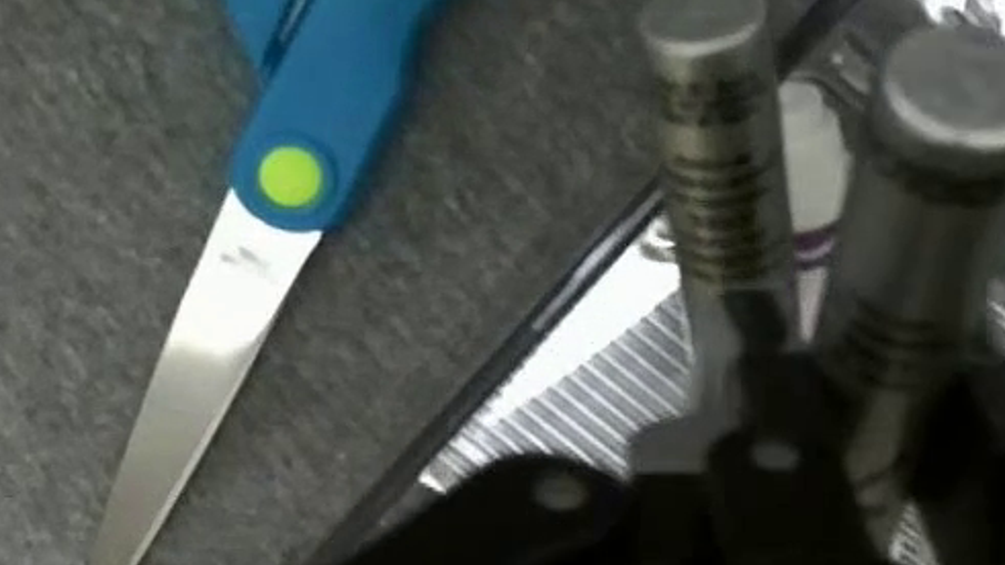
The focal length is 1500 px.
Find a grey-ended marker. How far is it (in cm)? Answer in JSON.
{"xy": [963, 103], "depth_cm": 12.4}
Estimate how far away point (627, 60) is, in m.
0.253
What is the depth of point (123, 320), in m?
0.267
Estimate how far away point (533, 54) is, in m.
0.254
